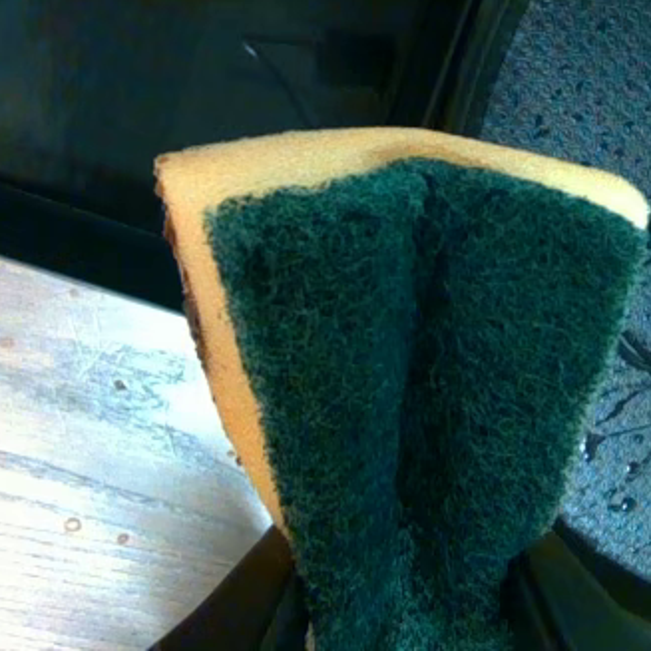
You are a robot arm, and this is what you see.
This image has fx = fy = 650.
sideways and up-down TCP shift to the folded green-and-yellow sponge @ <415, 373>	2 mm right, 35 mm up
